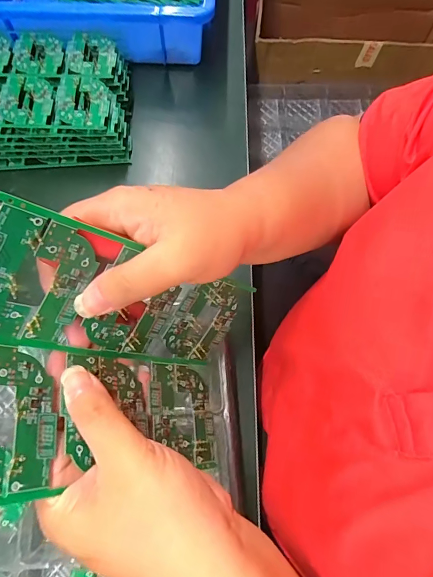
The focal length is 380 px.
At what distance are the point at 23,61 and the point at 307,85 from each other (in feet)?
1.874

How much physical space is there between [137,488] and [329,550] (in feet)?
0.378

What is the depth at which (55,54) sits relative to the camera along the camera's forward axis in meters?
0.396

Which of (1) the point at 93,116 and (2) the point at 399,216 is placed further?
(1) the point at 93,116

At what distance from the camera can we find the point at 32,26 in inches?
15.90

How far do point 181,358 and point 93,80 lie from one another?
31.0 centimetres

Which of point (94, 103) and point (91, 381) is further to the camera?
point (94, 103)

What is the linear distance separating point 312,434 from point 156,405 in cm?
10.1

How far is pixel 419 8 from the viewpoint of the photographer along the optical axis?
39.45 inches

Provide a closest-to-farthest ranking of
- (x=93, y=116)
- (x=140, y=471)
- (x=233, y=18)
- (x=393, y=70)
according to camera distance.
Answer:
1. (x=140, y=471)
2. (x=93, y=116)
3. (x=233, y=18)
4. (x=393, y=70)

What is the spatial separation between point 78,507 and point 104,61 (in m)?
0.415

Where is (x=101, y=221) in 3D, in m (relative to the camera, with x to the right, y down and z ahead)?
(-0.058, -0.033, 0.185)

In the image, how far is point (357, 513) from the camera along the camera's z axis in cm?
19.9

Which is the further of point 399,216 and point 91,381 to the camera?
point 399,216

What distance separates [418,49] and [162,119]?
609 millimetres

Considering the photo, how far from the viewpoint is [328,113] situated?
806 mm

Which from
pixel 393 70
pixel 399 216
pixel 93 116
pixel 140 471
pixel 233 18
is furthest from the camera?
pixel 393 70

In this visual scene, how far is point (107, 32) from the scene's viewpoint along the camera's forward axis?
1.341 feet

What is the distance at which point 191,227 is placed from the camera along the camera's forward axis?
18.4 centimetres

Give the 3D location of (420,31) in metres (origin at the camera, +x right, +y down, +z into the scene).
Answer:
(0.580, -0.735, 1.080)

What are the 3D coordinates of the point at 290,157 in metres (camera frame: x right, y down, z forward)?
(0.056, -0.099, 0.287)

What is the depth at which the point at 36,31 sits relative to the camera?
1.333ft

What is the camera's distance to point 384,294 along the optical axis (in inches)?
8.46
